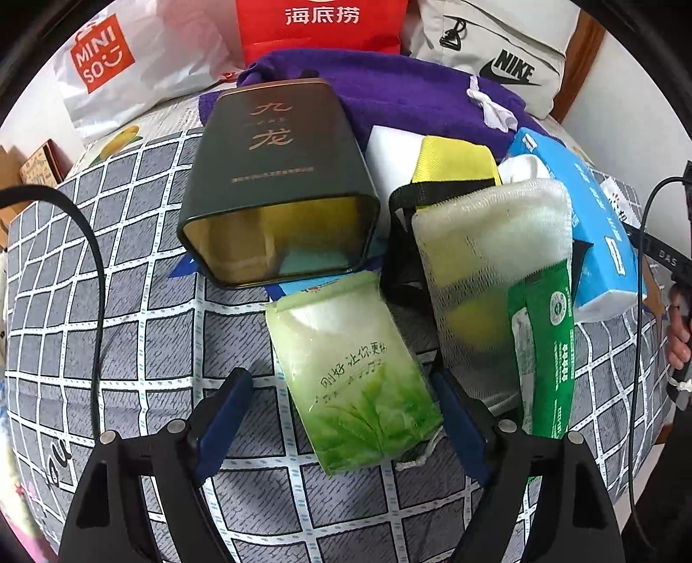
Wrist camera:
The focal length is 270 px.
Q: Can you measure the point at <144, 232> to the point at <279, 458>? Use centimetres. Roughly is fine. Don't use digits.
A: Sixteen centimetres
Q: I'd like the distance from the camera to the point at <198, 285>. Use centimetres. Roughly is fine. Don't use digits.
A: Twelve centimetres
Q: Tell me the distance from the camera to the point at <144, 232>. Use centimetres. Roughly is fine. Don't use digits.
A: Fourteen centimetres
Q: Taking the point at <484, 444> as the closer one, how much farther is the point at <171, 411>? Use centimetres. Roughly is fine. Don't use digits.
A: Four centimetres
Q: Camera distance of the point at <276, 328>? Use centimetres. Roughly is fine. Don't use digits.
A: Ten centimetres
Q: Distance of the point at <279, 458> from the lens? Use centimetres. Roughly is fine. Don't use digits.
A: Ten centimetres
